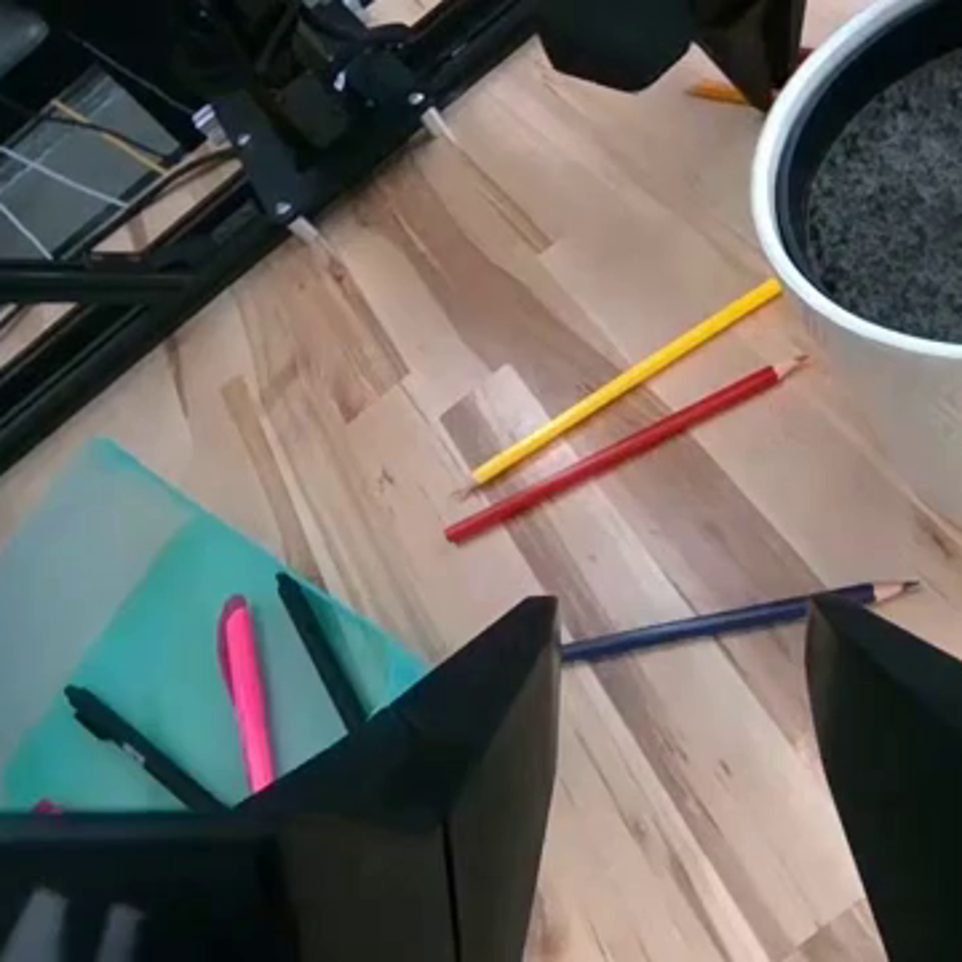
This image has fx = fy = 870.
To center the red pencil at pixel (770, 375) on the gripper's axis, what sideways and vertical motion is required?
To center the red pencil at pixel (770, 375) on the tool axis, the gripper moves 0.055 m right and 0.029 m down.

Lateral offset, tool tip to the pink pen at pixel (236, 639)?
Close to 0.184 m left.

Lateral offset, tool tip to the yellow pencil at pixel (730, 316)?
Close to 0.041 m right.

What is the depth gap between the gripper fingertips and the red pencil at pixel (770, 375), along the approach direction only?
0.256 m more.

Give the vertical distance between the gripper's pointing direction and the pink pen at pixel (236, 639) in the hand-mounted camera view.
The pink pen at pixel (236, 639) is 0.151 m down.

